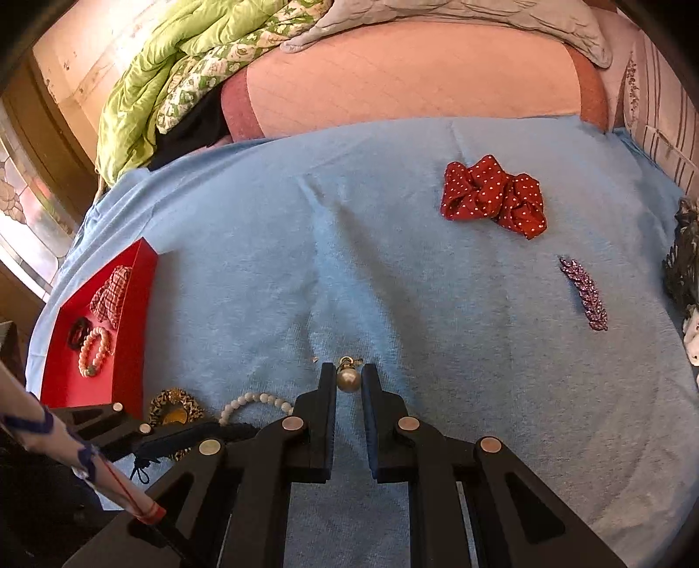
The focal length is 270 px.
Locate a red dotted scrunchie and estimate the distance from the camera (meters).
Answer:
[493,197], 0.165 meters

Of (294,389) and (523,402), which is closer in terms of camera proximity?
(523,402)

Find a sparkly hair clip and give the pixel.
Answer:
(586, 293)

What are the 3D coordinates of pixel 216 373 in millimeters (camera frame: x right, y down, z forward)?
(-95, 53, 176)

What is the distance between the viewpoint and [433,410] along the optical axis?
13.1cm

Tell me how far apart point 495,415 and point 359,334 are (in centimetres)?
9.6

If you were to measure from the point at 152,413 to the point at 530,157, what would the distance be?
0.464m

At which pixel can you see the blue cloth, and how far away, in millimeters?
(437, 306), 165 millimeters

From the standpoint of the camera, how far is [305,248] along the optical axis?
0.222 metres

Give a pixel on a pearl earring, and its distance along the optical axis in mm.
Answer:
(348, 378), 127 mm

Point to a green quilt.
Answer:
(174, 87)

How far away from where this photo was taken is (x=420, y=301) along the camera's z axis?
0.170 m

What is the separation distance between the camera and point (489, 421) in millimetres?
119

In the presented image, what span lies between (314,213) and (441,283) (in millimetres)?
140

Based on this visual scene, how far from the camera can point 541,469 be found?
0.094 metres

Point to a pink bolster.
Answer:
[414,74]

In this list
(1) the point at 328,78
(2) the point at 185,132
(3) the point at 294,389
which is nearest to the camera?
(3) the point at 294,389

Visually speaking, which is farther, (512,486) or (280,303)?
(280,303)

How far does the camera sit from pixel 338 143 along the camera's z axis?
1.097 feet

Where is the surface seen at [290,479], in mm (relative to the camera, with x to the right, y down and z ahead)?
(-16, 54, 67)

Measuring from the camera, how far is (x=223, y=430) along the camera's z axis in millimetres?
140

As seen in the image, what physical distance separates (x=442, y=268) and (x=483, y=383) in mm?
84

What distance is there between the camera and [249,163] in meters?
0.371
